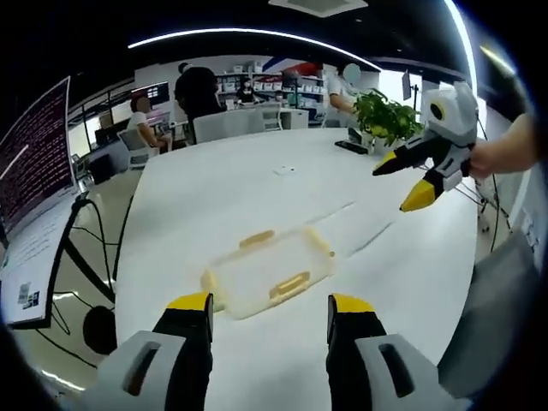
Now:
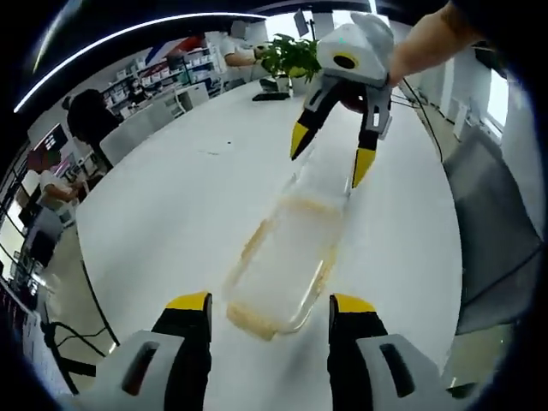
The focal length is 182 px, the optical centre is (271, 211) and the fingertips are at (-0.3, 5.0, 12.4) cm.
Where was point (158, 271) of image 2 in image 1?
[180, 229]
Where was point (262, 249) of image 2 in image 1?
[258, 251]
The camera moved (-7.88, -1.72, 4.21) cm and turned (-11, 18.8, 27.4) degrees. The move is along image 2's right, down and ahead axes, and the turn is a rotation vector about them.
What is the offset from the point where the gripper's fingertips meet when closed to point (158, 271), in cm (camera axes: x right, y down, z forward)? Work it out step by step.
Match in image 1: (180, 229)
Lens distortion: too large to triangulate
Depth ~ 24.2 cm
Right of the camera ~ -18.3 cm
Down from the camera ~ 9.6 cm
Offset = (right, down, depth) - fingertips = (-18.3, 9.6, 24.2) - (-0.3, 5.0, 12.4) = (-18.0, 4.6, 11.8) cm
If I closed now, would that point be between the fingertips? no
